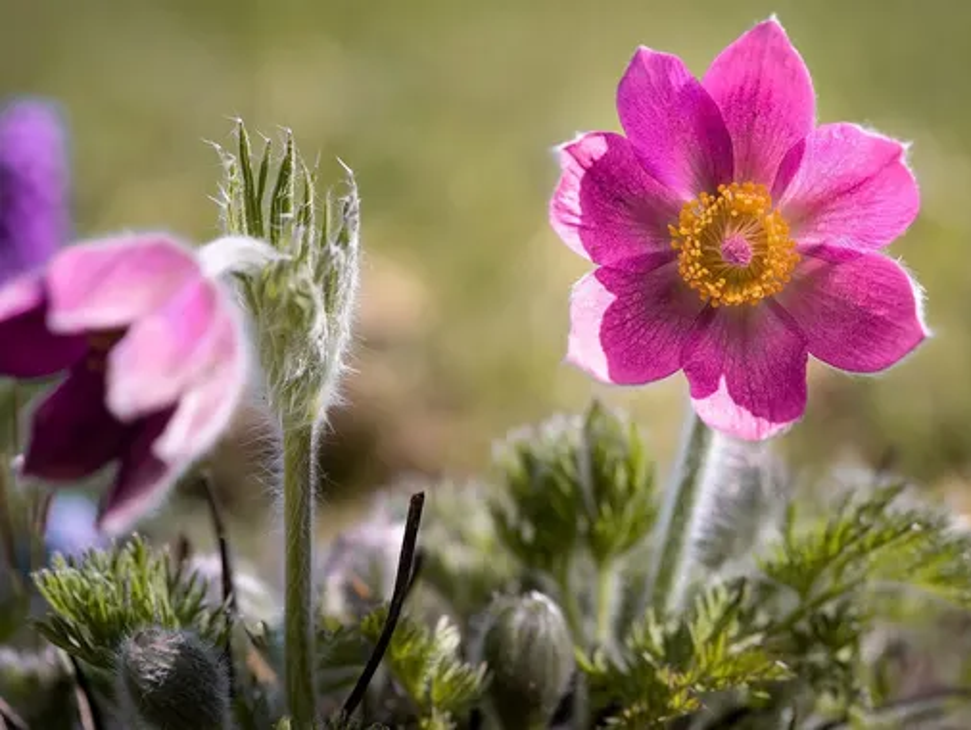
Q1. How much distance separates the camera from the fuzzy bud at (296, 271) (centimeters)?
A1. Depth: 28.2 cm.

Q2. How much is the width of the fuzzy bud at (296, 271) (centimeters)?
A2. I'd put it at 1.7 cm.

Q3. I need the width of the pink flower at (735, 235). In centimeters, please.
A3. I'd put it at 6.0 cm.

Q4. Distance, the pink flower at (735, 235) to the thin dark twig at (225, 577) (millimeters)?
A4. Close to 104 mm.

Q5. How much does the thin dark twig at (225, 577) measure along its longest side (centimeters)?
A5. Probably 3.7 cm.

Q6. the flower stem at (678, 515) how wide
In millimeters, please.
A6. About 6 mm across.

